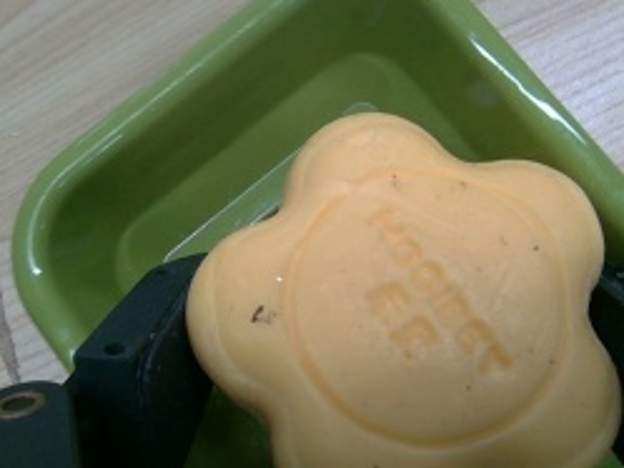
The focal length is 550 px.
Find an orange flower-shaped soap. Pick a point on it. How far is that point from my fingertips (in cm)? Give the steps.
Where the fingertips would meet: pixel (382, 295), depth ≈ 11.2 cm
Orange flower-shaped soap: pixel (389, 329), depth ≈ 6.7 cm
Ahead = object depth − fingertip depth = 6.7 − 11.2 = -4.5 cm
Right of the fingertips ≈ -0.3 cm
Down from the fingertips ≈ 0.3 cm
Straight-line distance = √(ahead² + right² + down²) = √((-4.5)² + (-0.3)² + 0.3²) = 4.5 cm
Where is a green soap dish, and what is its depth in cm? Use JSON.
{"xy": [419, 66], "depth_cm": 11.4}
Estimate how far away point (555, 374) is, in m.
0.07
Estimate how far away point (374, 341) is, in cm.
6.7
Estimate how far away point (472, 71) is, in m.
0.10
